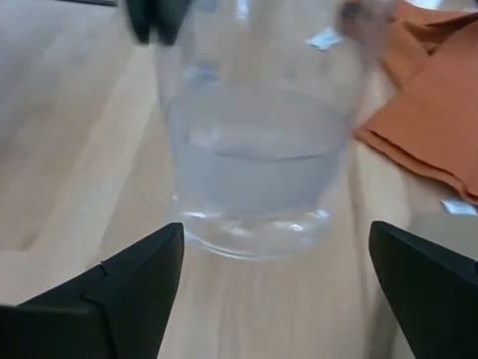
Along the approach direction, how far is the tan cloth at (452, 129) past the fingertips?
Around 20.7 cm forward.
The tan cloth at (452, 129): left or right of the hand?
Right!
